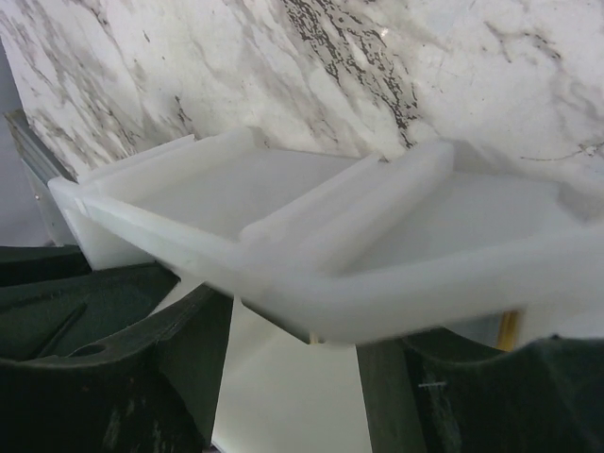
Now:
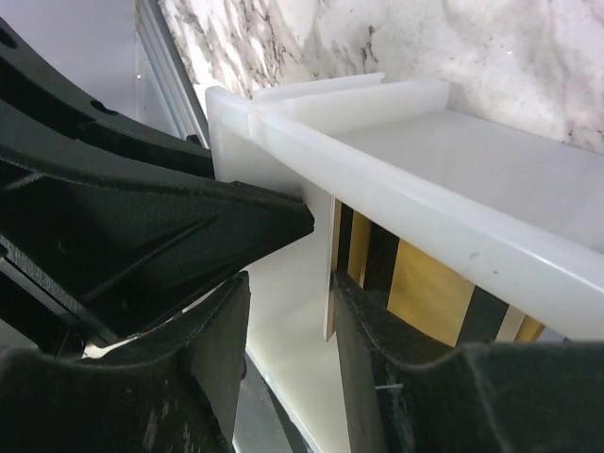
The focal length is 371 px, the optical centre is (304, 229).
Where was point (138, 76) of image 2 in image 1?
[36, 197]
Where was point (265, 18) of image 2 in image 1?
[110, 113]
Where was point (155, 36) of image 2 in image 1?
[38, 156]
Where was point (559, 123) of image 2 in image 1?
[302, 123]
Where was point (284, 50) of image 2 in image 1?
[132, 134]
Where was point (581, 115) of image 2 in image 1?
[309, 113]
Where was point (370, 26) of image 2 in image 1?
[175, 96]
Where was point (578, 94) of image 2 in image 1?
[301, 100]
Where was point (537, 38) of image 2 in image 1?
[264, 72]
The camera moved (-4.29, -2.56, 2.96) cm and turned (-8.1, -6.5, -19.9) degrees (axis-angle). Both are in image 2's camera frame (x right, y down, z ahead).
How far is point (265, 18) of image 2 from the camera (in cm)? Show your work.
Same point in image 1: (110, 113)
Lens distortion: small
Corrected for the turn = (110, 113) rotated by (8.1, 6.5, 19.9) degrees = (209, 5)
Shift in x = 209 - 265 = -56 px
Pixels from centre = 209 - 304 = -95 px
Depth = (focal length × move right - pixels from centre × move ahead) / shift = (371 × (-4.29) - (-95) × 2.96) / (-56) = (-1591.59 - (-281.2)) / (-56) = -1310.39 / (-56) = 23.4 cm
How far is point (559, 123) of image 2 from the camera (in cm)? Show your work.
Same point in image 1: (302, 123)
Lens distortion: small
Corrected for the turn = (302, 123) rotated by (8.1, 6.5, 19.9) degrees = (393, 77)
Shift in x = 393 - 559 = -166 px
Pixels from centre = 393 - 304 = 89 px
Depth = (focal length × move right - pixels from centre × move ahead) / shift = (371 × (-4.29) - 89 × 2.96) / (-166) = (-1591.59 - 263.44) / (-166) = -1855.03 / (-166) = 11.2 cm
